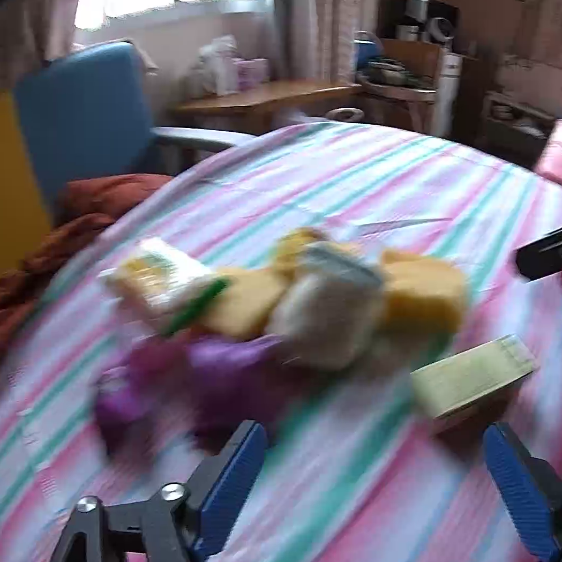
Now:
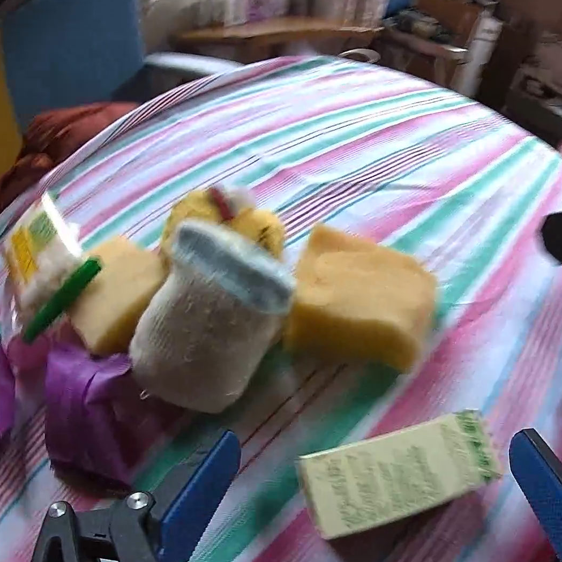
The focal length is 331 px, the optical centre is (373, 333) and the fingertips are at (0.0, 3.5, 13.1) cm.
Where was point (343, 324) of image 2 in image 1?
[417, 300]
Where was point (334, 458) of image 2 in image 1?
[435, 368]
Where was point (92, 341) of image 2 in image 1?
[235, 330]
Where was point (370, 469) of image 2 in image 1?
[458, 370]
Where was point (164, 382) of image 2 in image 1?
[310, 346]
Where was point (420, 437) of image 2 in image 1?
[483, 351]
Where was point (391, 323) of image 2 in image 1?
[447, 296]
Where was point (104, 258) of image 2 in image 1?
[224, 277]
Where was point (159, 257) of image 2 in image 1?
[275, 272]
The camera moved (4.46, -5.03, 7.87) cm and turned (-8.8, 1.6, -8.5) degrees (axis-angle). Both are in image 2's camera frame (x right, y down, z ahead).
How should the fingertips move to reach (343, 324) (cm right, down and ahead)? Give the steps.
In image 1: (417, 300)
Lens distortion: small
Without the rotation = (417, 300) rotated by (8.8, -1.6, 8.5) degrees = (417, 254)
Shift in x = 417 - 343 = 74 px
Pixels from centre = 417 - 373 = 44 px
Depth = (focal length × move right - pixels from centre × move ahead) / shift = (331 × 4.46 - 44 × 7.87) / 74 = (1476.26 - 346.28) / 74 = 1129.98 / 74 = 15.3 cm
Right of the camera = (x - centre x) × depth / focal length = (343 - 373) × 15.3 / 331 = -1.4 cm
Down from the camera = (y - centre y) × depth / focal length = (324 - 333) × 15.3 / 331 = -0.4 cm
Offset = (right, down, depth) - fingertips = (-1.4, -0.4, 15.3) - (0.0, 3.5, 13.1) = (-1.4, -3.9, 2.2) cm
Would the fingertips close on that exact spot? no
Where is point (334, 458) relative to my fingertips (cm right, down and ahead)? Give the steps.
In image 1: (435, 368)
Lens distortion: small
Without the rotation = (435, 368) rotated by (8.8, -1.6, 8.5) degrees = (423, 325)
Shift in y = 325 - 458 = -133 px
Pixels from centre = 325 - 333 = -8 px
Depth = (focal length × move down - pixels from centre × move ahead) / shift = (331 × (-5.03) - (-8) × 7.87) / (-133) = (-1664.93 - (-62.96)) / (-133) = -1601.97 / (-133) = 12.0 cm
Right of the camera ≈ -1.5 cm
Down from the camera ≈ 4.8 cm
Offset = (right, down, depth) - fingertips = (-1.5, 4.8, 12.0) - (0.0, 3.5, 13.1) = (-1.5, 1.3, -1.1) cm
Would the fingertips close on that exact spot? maybe
